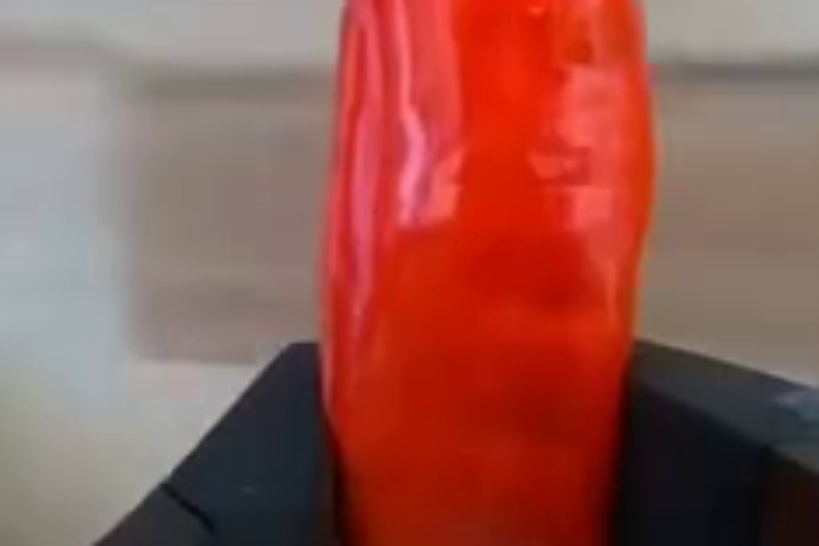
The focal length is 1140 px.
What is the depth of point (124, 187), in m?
0.15
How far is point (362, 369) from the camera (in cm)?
8.1
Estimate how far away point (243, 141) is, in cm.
14.8
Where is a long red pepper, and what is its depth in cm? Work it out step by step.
Position in the image: (495, 134)
Edge pixels: (331, 185), (649, 194)
Apparent size = sqrt((649 - 331)^2 + (194 - 185)^2) = 318 px
Actual size ≈ 2.3 cm
Depth = focal length * actual size / apparent size = 1140 * 2.3 / 318 = 8.2 cm
